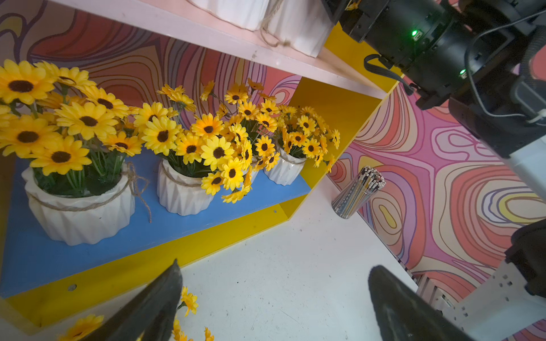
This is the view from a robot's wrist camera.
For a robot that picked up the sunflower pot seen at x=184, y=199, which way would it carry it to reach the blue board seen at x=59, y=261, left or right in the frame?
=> Left.
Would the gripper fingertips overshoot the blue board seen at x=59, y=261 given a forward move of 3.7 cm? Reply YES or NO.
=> NO.
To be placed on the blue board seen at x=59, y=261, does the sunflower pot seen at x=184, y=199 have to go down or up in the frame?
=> Down.
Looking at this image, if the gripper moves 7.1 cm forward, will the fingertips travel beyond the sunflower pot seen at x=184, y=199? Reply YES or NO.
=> NO.
